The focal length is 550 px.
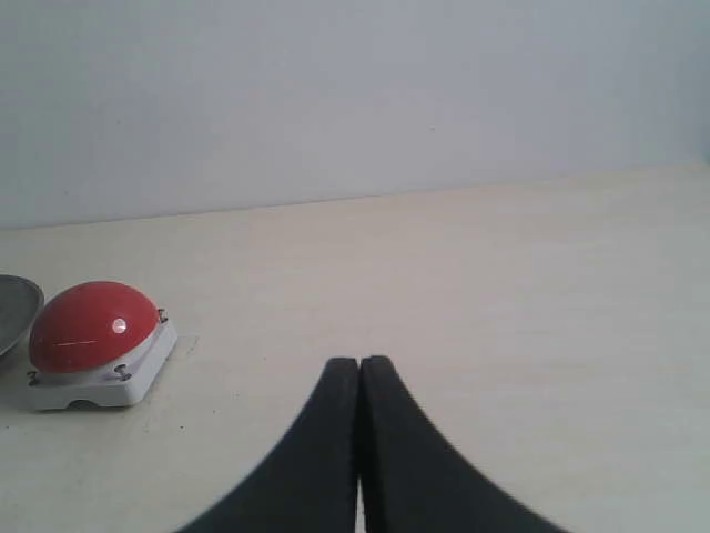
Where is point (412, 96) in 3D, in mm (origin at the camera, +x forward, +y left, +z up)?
(622, -67, 169)

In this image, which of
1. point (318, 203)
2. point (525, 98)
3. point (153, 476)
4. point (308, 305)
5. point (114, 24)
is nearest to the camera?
point (153, 476)

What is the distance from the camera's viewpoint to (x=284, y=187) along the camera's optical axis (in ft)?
2.227

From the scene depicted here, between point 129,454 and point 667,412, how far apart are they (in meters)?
0.348

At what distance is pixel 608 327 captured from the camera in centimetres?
42.8

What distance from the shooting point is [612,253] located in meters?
0.520

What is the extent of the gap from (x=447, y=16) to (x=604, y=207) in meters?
0.266

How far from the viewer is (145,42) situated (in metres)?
0.589

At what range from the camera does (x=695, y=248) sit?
1.689 feet

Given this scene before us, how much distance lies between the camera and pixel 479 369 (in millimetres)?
400

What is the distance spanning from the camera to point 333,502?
6.7cm

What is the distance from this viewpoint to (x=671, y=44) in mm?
599

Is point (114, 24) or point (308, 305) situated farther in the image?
point (114, 24)

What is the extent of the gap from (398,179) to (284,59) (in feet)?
0.638

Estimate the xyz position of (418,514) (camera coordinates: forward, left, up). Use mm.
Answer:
(63, -8, -31)

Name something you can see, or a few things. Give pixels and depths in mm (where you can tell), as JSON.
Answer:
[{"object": "plate", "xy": [13, 307]}, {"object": "red button", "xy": [89, 332], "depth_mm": 387}]

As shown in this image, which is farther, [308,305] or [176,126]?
[176,126]

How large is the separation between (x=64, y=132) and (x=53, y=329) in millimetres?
336
